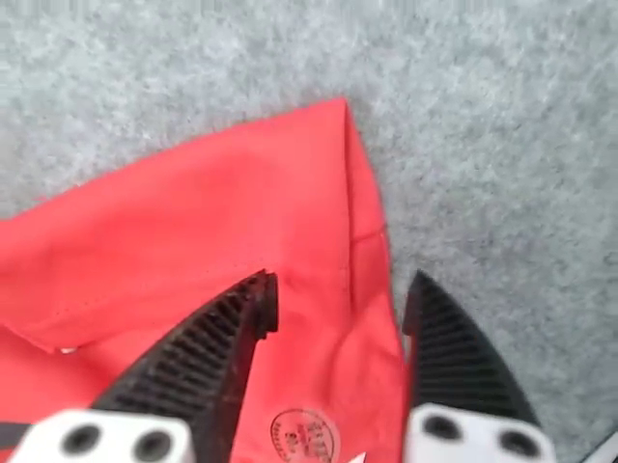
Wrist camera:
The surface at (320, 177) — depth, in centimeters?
About 12.6 cm
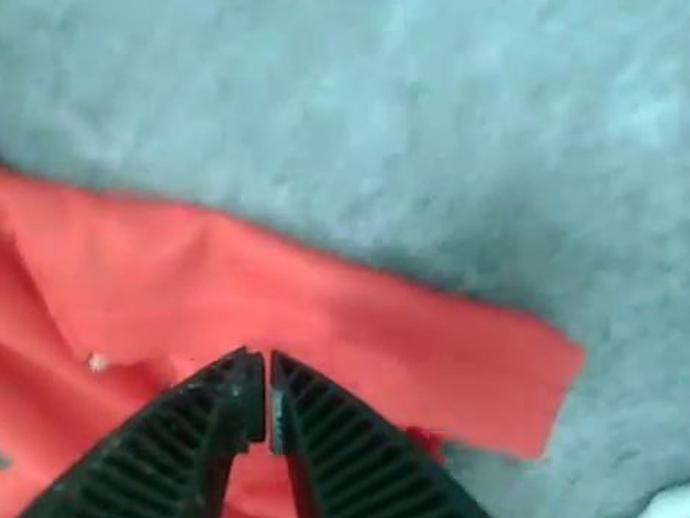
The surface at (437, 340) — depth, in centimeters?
About 14.1 cm
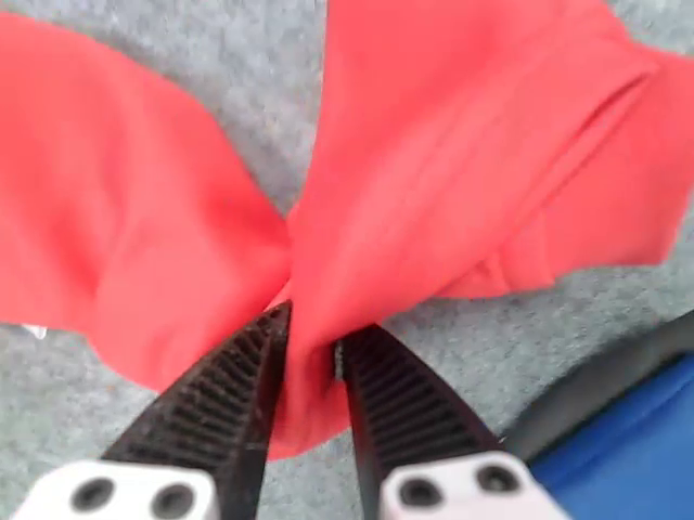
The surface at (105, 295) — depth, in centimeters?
About 14.7 cm
